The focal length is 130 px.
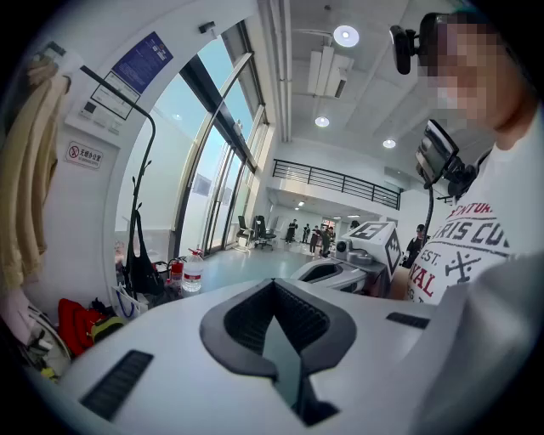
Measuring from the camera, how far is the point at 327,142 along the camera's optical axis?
5.09 meters

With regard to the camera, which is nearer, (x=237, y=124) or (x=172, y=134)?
(x=172, y=134)

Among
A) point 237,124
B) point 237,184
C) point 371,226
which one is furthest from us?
point 237,184

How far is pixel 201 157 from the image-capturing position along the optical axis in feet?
5.81

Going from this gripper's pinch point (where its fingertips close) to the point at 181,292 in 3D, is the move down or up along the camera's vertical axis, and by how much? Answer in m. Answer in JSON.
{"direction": "down", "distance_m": 0.865}

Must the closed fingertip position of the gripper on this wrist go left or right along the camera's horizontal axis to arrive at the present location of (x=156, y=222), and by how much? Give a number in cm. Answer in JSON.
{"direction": "left", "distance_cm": 144.8}

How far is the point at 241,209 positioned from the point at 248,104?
3163 millimetres

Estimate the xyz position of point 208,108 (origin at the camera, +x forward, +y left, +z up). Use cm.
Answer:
(150.3, 98.5, 168.0)

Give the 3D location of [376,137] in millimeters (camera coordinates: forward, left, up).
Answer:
(4419, -4801, 3717)

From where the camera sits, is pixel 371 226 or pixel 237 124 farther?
pixel 237 124

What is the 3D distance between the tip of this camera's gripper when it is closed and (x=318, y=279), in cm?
6.3

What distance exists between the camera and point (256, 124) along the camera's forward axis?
3262 mm

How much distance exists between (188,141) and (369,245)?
2.14m

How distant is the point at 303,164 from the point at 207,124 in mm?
4365

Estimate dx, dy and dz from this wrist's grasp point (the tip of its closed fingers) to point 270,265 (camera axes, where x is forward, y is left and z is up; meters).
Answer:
(3.025, 0.057, -1.180)

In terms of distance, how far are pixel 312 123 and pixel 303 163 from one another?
1.79 metres

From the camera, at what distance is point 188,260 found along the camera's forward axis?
4.309ft

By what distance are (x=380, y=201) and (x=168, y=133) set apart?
7162 millimetres

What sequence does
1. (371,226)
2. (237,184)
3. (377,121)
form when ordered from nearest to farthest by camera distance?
(371,226) < (237,184) < (377,121)

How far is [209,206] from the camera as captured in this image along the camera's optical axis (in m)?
2.30

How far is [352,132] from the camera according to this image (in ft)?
15.67

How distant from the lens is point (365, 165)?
4.98 m

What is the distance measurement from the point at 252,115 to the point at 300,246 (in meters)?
5.47

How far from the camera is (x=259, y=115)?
10.690ft

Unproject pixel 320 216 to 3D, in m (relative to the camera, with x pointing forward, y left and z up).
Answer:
(6.215, -2.376, 0.040)

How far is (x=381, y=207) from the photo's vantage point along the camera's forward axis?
15.728ft
